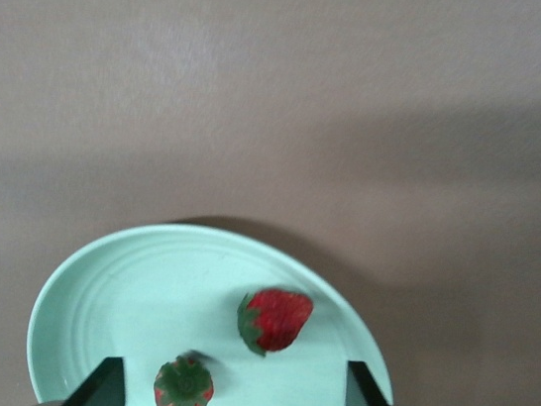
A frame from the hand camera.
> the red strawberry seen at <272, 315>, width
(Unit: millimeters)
30
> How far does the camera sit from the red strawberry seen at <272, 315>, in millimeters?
177
